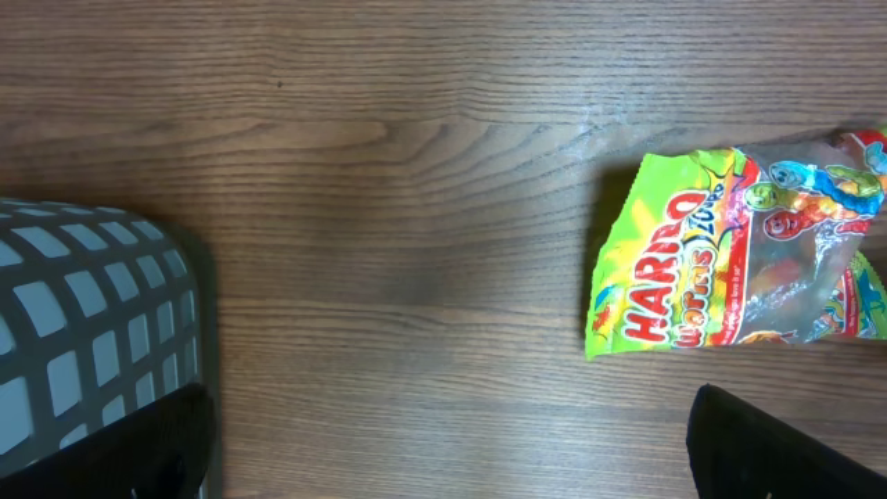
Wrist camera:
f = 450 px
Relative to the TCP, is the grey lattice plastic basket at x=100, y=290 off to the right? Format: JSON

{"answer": false}

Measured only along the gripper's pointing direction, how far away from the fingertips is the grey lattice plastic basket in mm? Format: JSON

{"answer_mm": 104}

